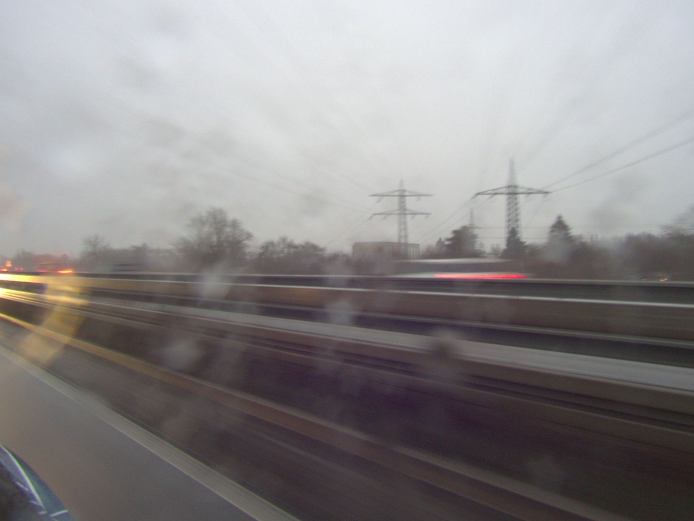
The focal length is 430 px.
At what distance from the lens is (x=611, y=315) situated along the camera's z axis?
8.18ft

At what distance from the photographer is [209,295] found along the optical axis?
558cm

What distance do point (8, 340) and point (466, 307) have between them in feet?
32.8

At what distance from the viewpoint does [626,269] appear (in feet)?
11.4

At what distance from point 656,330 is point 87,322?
412 inches

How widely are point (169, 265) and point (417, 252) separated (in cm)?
4603

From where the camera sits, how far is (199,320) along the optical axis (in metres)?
10.7

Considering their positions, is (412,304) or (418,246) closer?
(412,304)

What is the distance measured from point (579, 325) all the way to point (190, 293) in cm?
489

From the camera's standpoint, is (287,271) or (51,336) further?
(287,271)

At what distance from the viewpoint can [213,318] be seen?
11.0 metres

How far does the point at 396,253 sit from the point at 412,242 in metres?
0.55

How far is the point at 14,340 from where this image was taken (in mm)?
8958

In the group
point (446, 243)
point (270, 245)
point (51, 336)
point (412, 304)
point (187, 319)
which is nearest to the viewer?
point (412, 304)

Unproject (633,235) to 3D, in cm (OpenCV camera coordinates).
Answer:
(224, -19, 328)

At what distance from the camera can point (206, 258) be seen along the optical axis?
1700 inches

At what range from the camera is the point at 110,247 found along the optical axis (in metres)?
66.5

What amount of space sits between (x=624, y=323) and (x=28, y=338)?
35.6 ft

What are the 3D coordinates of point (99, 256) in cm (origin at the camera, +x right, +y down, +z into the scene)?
(-3632, -64, 6562)

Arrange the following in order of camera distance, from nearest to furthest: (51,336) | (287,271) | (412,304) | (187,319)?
1. (412,304)
2. (51,336)
3. (187,319)
4. (287,271)

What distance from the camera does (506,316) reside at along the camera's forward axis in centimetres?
294

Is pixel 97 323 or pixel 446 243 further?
pixel 97 323

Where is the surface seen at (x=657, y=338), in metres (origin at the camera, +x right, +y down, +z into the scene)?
(1.76, 0.43, 2.38)
